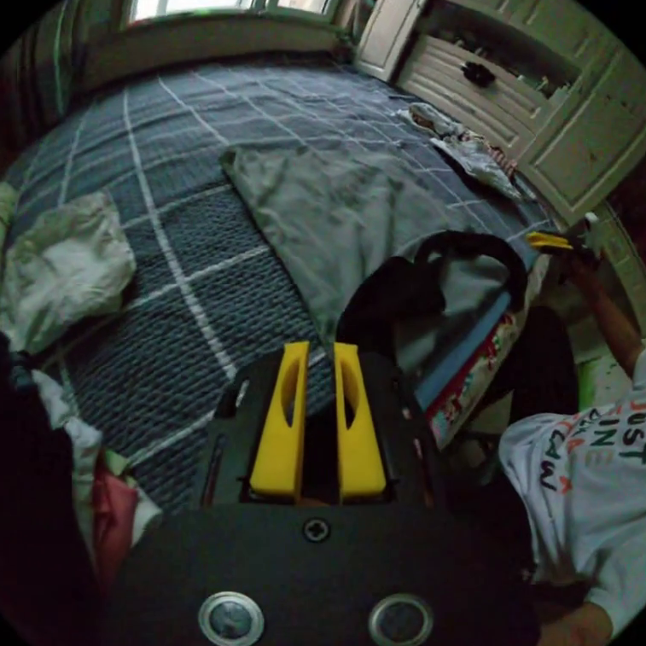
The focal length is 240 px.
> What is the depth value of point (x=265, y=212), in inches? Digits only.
14.8
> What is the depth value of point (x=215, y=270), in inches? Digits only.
12.3
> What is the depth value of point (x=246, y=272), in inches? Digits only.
12.8
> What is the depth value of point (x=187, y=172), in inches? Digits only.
15.3
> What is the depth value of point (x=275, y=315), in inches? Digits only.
12.0
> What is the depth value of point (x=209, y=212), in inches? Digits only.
14.0
